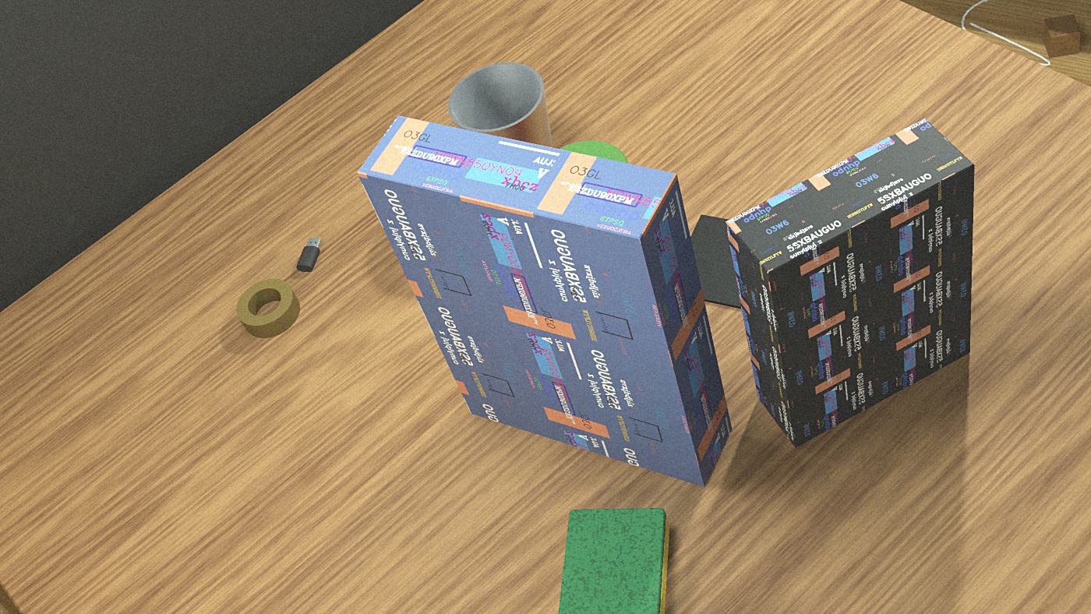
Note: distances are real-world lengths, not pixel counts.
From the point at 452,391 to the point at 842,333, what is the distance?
34.9 centimetres

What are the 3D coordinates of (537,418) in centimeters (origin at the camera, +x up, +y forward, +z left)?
(-8.8, 109.0, 0.7)

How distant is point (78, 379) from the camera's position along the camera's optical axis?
4.163 feet

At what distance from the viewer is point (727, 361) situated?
1.118 metres

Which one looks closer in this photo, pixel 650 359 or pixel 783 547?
pixel 650 359

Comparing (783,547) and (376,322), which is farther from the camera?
(376,322)

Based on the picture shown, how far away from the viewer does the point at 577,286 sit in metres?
0.903

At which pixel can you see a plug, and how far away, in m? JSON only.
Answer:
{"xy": [309, 255], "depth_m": 1.287}

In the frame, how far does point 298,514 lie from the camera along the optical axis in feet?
3.671

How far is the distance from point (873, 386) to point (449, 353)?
32.7cm

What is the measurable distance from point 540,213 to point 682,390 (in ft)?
0.595

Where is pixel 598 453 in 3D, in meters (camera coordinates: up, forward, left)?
(-0.116, 1.088, -0.042)

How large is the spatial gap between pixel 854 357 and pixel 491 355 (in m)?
0.270

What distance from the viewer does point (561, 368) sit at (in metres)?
1.005

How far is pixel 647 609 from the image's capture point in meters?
0.970

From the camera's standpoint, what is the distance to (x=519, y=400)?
1.080 metres

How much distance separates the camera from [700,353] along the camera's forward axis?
0.971 m

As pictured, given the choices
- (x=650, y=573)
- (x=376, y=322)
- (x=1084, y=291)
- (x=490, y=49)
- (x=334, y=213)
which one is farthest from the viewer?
(x=490, y=49)
